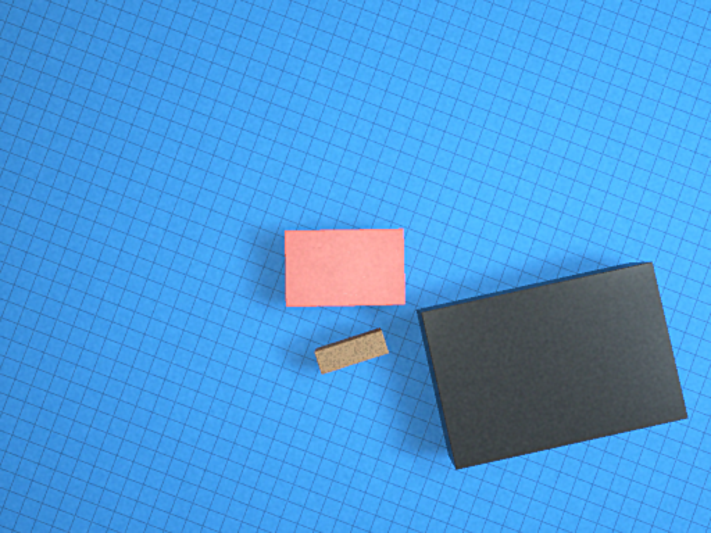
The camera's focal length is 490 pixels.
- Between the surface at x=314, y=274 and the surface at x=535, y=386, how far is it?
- 0.226 metres
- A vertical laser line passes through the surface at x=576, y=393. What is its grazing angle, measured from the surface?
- 90°
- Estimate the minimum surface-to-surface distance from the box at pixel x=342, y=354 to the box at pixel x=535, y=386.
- 0.036 metres
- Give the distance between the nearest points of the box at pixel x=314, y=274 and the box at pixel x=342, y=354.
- 0.023 metres
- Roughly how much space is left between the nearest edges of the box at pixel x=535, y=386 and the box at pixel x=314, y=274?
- 0.015 metres
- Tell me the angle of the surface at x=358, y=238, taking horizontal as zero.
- 1°
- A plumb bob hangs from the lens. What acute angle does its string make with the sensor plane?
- 89°
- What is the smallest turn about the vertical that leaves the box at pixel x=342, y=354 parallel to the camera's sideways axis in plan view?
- 18°
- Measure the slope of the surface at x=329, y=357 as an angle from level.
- 1°
